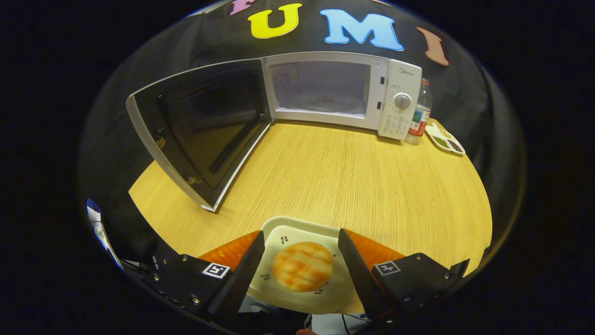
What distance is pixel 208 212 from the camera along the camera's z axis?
25.1cm

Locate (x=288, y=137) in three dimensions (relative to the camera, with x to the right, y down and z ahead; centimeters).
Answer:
(-3.4, -10.9, 39.2)

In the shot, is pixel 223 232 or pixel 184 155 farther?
pixel 223 232

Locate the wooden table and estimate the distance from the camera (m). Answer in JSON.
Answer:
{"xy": [353, 177], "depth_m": 0.273}

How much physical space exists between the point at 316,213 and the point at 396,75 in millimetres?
337

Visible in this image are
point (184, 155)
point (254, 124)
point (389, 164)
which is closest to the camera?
point (184, 155)

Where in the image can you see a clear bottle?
(420,114)

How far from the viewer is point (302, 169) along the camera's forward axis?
30.7 centimetres

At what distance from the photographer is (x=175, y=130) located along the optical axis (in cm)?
13.5

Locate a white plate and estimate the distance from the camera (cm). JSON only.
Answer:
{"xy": [297, 229], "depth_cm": 20.9}

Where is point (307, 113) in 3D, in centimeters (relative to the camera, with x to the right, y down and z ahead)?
(1.5, -18.1, 37.1)

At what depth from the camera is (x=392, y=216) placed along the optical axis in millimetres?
208

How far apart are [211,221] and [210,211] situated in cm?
2.5

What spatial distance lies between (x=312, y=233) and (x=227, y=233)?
0.143 metres

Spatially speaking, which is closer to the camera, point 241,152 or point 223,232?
point 223,232

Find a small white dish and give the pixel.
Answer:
(445,139)

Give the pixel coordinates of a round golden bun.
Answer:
[301,266]

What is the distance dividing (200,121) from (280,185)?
0.192 m

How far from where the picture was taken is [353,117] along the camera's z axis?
13.25 inches

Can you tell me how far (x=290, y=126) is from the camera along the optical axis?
0.427 m

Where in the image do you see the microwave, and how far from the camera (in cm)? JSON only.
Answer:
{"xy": [344, 91], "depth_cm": 31.9}

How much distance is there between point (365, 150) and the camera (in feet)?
1.045

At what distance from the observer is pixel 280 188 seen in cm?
28.1
